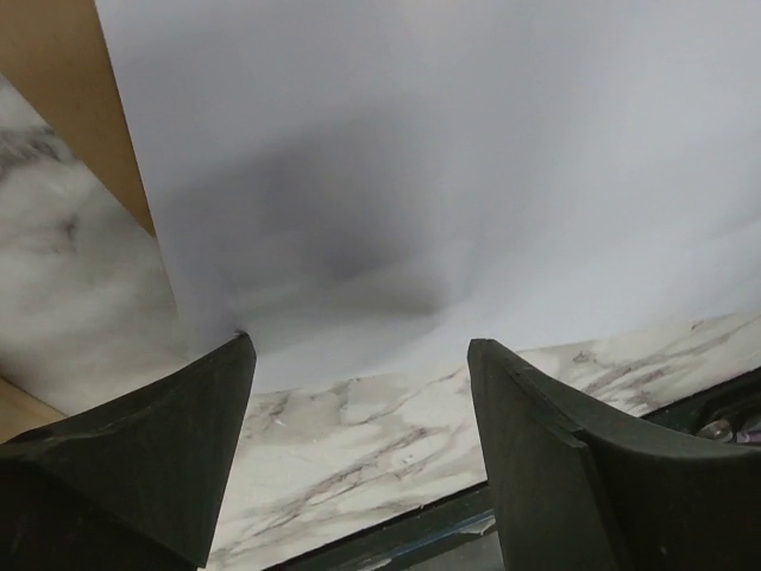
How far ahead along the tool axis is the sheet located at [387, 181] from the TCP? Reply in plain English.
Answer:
Along the gripper's pointing direction, the sheet located at [387, 181] lies ahead of the fingertips by 17 mm.
